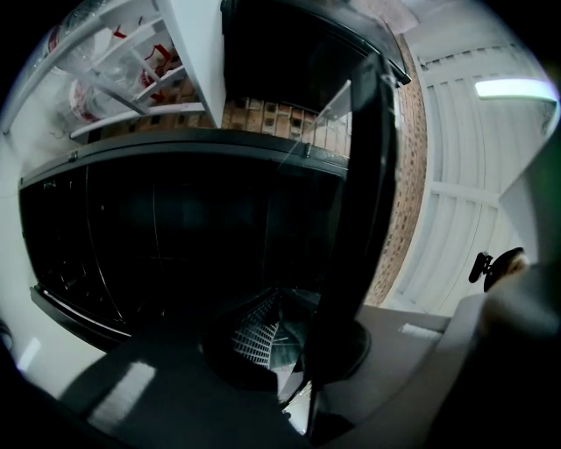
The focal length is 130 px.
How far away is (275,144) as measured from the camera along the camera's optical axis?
0.515 feet

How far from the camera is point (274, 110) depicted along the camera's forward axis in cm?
46.0

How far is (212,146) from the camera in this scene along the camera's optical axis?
13.8 cm

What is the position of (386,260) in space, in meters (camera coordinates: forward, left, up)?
(0.965, -0.941, -0.330)

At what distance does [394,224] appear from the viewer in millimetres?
861

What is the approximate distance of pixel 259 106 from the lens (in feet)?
1.439

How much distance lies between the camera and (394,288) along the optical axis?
4.039 ft

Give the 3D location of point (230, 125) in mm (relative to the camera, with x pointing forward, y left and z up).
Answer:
(437, 193, 388)

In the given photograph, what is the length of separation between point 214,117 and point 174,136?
1.010ft

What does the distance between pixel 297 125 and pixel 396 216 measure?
0.987m

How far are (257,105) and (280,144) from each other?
48.3 cm

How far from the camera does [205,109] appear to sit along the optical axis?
0.254m

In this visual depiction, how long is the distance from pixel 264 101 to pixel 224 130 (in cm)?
50.0

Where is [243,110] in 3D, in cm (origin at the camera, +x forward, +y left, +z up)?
(43.0, 14.8, 45.7)

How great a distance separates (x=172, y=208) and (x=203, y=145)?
368 millimetres

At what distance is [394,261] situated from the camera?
1.021 m

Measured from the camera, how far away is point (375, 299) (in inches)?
44.96

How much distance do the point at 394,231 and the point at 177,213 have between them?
4.543 ft
